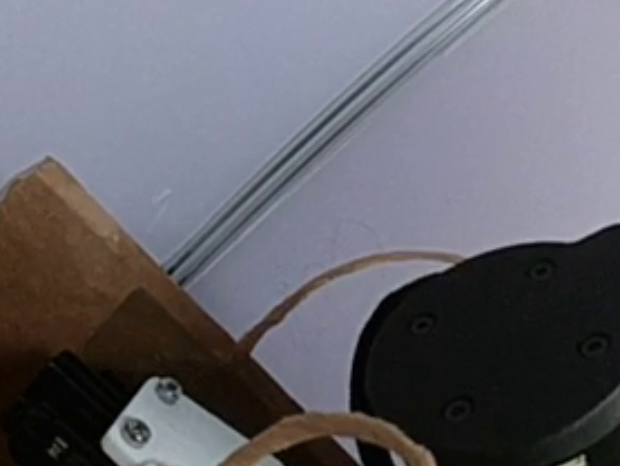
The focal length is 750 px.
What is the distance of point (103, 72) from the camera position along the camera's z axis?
724mm

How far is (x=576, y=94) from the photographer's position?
78.2 centimetres

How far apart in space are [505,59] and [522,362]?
767 millimetres

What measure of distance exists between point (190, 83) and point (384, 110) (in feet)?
0.825

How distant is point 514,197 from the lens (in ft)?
2.587

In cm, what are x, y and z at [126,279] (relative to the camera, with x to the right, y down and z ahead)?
(-6.1, 1.5, 24.5)

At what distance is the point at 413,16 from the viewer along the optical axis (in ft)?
2.847

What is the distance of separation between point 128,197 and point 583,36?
55.5cm

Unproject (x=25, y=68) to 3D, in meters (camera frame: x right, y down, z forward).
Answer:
(-0.273, -0.153, 0.674)

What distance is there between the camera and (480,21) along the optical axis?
2.867ft

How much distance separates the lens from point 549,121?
790mm

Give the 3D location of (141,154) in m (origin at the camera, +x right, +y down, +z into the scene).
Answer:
(-0.189, -0.086, 0.829)

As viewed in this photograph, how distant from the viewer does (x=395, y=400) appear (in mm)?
139

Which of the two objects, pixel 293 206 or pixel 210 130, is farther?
pixel 293 206

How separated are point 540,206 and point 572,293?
0.660m

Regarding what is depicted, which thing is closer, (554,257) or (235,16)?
(554,257)

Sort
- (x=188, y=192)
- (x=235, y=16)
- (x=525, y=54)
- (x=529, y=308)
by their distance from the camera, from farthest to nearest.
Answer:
1. (x=188, y=192)
2. (x=525, y=54)
3. (x=235, y=16)
4. (x=529, y=308)

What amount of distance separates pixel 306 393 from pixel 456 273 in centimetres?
72.2

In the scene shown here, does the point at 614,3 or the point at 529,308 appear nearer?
the point at 529,308

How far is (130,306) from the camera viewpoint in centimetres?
24.7

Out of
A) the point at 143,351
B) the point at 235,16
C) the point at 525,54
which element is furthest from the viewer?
the point at 525,54

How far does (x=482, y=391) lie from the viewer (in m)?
0.131

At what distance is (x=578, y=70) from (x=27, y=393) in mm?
746
